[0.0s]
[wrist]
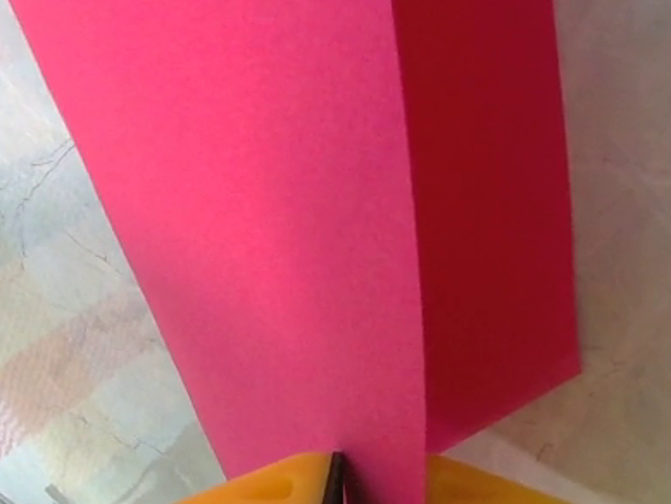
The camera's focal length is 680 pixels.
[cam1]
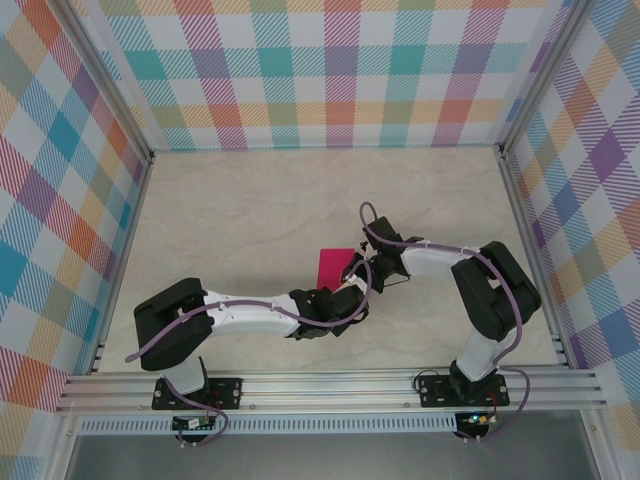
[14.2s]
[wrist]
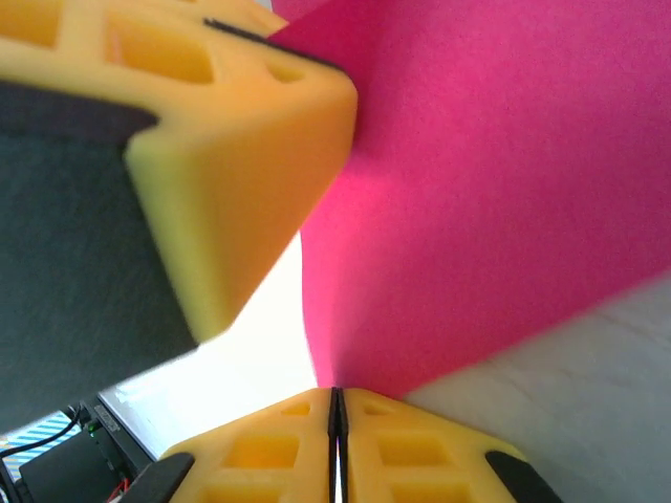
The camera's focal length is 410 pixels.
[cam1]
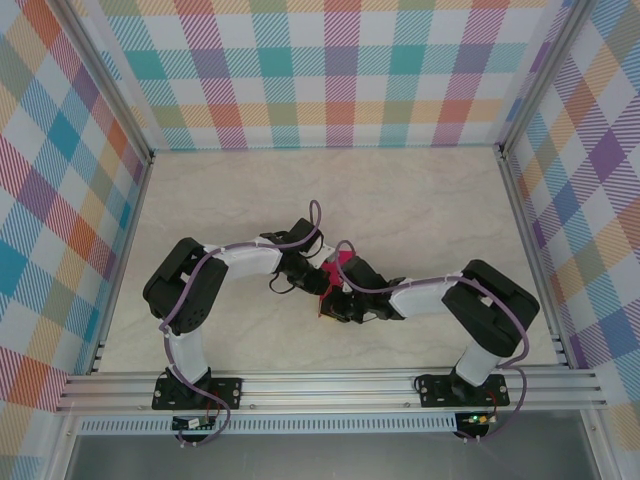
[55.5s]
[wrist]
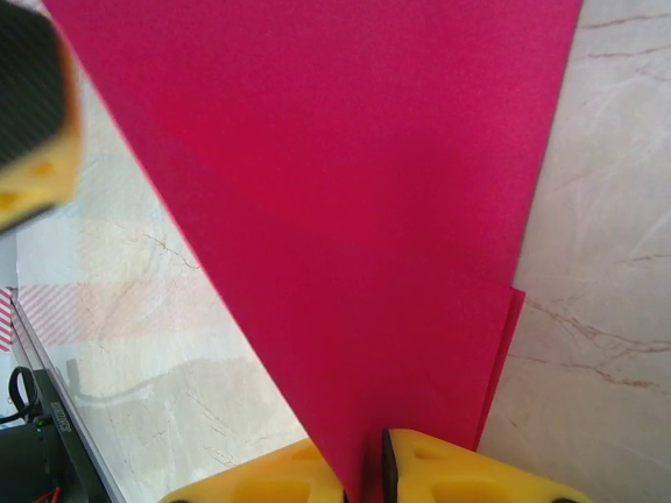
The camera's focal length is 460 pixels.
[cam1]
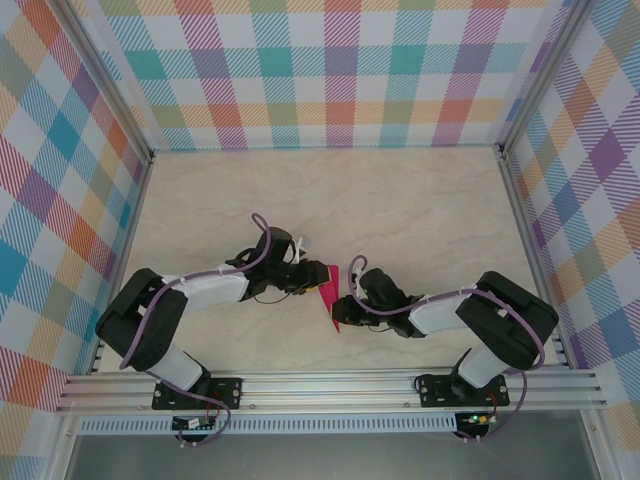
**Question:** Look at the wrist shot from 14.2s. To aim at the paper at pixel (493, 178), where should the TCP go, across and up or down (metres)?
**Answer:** right 0.020 m; up 0.058 m

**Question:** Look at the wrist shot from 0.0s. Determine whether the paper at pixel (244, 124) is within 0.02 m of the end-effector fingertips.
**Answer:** nope

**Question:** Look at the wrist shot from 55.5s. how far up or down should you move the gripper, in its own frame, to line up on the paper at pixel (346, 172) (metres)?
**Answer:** up 0.054 m

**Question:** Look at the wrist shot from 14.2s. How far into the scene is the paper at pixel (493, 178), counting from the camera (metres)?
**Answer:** 0.053 m

